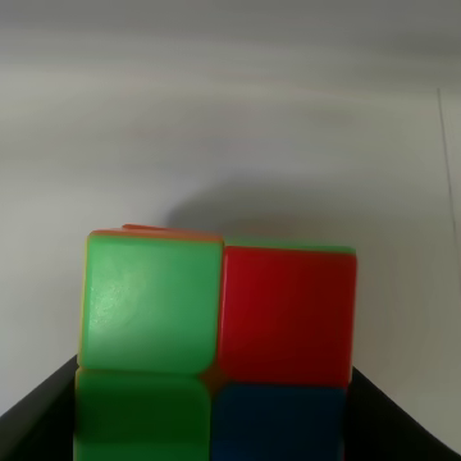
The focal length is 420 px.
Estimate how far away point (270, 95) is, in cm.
17.1
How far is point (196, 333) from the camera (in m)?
0.077
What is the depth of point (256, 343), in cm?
7.7
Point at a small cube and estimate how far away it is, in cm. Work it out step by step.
Location: (277, 421)
Endpoints: (213, 422), (341, 422)
Apparent span = 341 - 213 = 128 px
Actual span ≈ 2.4 cm
Distance from the camera = focal length * actual span / apparent span = 420 * 2.4 / 128 = 7.9 cm
